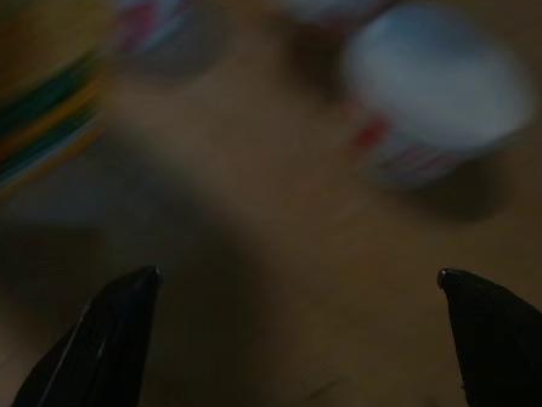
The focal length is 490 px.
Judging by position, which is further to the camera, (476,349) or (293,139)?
(293,139)

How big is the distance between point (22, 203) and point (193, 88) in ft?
0.291

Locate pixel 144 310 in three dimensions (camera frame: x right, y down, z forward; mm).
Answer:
(-25, 21, 99)

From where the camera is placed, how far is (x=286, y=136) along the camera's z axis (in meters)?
0.224

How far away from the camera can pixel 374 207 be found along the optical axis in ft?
0.712

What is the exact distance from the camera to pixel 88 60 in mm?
147

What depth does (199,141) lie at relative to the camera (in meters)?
0.210

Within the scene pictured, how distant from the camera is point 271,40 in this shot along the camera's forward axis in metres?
0.249

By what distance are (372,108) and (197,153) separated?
74mm

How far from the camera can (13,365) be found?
0.156 metres

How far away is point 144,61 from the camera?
223 mm

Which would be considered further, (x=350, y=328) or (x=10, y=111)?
(x=350, y=328)

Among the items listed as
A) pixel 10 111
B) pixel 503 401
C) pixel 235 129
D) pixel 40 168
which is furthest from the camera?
pixel 235 129

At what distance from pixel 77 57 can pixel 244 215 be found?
8.8 cm

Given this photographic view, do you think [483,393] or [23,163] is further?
[23,163]

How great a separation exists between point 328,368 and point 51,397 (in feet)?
0.416

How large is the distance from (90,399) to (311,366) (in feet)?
0.391

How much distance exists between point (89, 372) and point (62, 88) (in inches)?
3.98

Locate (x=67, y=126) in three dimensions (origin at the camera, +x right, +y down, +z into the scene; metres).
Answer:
(-0.070, -0.026, 0.166)

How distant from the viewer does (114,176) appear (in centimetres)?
19.1

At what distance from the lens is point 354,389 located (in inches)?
7.06

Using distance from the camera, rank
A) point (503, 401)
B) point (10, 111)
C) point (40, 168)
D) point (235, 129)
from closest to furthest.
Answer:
point (503, 401) → point (10, 111) → point (40, 168) → point (235, 129)

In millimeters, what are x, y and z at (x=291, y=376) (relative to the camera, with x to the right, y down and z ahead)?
(7, 60, 176)
